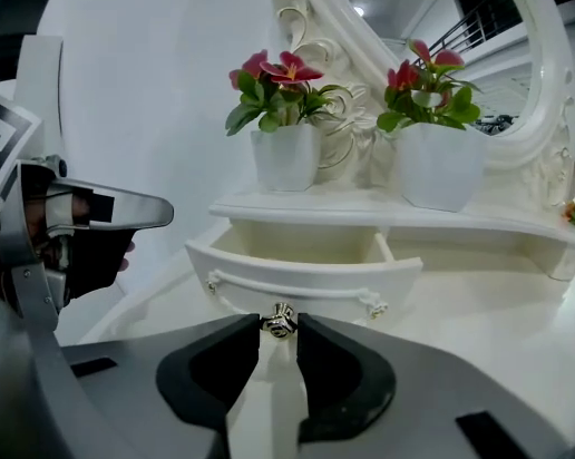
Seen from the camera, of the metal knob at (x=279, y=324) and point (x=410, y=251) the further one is point (x=410, y=251).
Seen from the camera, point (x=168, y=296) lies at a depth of 0.175 meters.
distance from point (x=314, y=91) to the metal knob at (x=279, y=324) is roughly 0.204 meters
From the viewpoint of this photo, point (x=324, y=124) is 0.180 meters away.
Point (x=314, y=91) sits 0.138 meters from the camera.
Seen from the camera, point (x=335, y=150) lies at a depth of 0.214 meters.
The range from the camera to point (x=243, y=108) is 0.125 meters.
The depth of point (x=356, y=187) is 0.192 meters.
